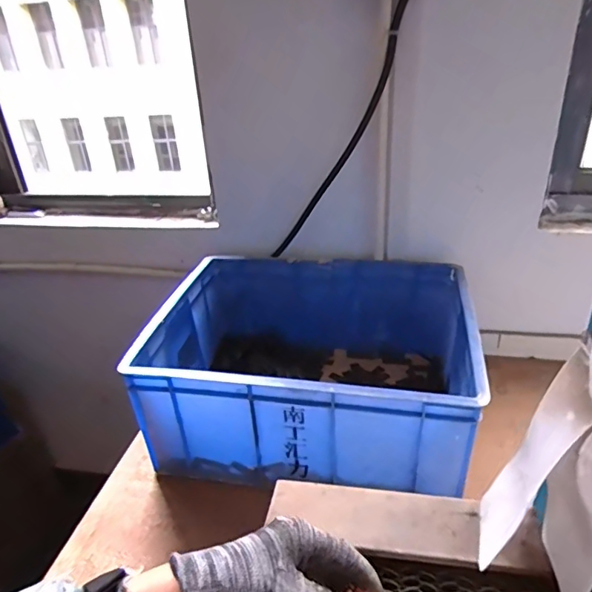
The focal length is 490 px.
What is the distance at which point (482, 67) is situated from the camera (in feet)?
2.839

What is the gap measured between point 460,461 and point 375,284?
1.383 feet

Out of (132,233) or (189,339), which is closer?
(189,339)

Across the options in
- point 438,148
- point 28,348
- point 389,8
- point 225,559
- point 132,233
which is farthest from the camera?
point 28,348

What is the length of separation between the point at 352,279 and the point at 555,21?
0.566 meters

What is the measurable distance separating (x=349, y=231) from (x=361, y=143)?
0.609 feet

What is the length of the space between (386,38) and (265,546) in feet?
2.667

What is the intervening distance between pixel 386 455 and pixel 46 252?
0.849 metres

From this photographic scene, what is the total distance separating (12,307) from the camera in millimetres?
1215

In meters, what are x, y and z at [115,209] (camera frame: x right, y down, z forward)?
(-0.430, -0.206, 1.161)

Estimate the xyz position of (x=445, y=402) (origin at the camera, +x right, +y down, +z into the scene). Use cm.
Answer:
(19.9, 14.2, 64.9)

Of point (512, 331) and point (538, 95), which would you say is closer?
point (538, 95)

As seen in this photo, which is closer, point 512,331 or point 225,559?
point 225,559

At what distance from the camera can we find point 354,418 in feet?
2.295

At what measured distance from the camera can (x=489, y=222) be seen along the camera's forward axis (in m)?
0.995

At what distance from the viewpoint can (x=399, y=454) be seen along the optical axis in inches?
28.37

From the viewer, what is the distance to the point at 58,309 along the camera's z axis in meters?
1.208

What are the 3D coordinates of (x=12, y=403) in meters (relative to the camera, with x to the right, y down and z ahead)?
(-0.677, 0.256, 1.164)

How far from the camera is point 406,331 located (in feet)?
3.508

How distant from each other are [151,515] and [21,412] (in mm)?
630

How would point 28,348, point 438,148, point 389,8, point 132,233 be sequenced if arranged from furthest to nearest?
point 28,348
point 132,233
point 438,148
point 389,8

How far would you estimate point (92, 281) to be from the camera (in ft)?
3.790

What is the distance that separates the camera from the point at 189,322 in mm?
947
